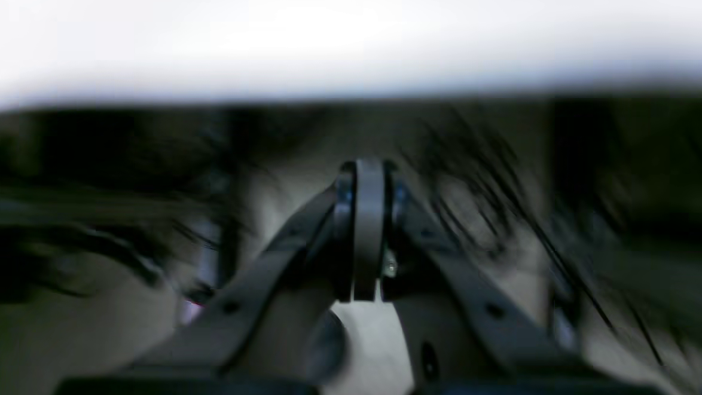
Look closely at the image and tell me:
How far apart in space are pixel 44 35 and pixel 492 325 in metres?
0.269

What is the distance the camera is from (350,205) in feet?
0.310

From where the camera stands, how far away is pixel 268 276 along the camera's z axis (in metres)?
0.070

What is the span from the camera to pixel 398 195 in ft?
0.313

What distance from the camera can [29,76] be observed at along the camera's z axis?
0.201 m

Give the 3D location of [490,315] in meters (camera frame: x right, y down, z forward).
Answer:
(0.026, 0.022, 0.059)

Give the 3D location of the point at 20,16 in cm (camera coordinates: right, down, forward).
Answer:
(-19.8, -10.9, 20.2)

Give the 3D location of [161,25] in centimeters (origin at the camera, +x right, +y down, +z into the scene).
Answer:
(-8.9, -8.1, 15.8)

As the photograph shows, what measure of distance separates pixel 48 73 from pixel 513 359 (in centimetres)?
26.4

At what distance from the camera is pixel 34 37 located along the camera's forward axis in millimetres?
198

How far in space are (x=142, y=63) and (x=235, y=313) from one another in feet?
0.516

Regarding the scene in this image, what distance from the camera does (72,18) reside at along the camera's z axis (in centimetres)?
18.3

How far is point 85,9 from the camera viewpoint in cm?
17.9

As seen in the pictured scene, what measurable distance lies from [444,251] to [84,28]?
220mm

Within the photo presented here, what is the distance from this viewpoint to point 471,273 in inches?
2.76

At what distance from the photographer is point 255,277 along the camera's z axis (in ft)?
0.231

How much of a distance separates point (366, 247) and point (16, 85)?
9.86 inches
